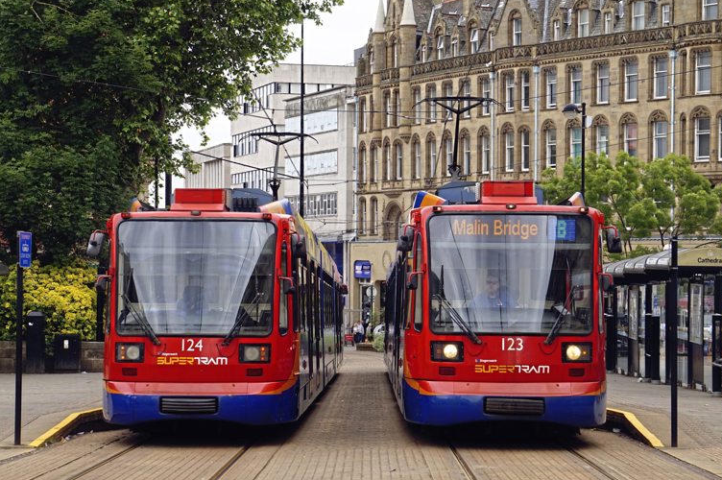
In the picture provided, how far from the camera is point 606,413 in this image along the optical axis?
17.9m

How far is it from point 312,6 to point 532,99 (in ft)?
133

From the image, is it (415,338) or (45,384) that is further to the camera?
(45,384)

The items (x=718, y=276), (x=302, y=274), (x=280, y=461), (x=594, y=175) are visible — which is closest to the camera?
(x=280, y=461)

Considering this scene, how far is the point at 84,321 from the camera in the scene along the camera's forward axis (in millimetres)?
32081

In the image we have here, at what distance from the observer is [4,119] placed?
104 ft

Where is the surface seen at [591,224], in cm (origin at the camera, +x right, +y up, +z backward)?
(267, 18, -1649)

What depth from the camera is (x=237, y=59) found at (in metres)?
37.5

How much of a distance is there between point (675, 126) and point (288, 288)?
189 ft

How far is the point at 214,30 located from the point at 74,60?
5.08 metres

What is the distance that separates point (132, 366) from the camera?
16.3 meters

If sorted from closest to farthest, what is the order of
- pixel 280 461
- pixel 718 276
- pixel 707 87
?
pixel 280 461 < pixel 718 276 < pixel 707 87

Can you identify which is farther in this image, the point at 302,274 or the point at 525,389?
the point at 302,274

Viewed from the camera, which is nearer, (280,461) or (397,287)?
(280,461)

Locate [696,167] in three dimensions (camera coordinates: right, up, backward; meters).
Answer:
(16.54, 3.57, -70.43)

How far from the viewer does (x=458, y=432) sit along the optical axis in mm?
18498

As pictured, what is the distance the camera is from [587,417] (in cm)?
1588

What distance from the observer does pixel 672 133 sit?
2812 inches

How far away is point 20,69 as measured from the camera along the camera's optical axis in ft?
105

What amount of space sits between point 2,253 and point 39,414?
13.3 metres

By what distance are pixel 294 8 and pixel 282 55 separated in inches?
51.8

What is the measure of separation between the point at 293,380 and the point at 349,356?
4198 cm

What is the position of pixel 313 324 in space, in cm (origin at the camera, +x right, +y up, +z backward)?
(-74, -132, -2215)
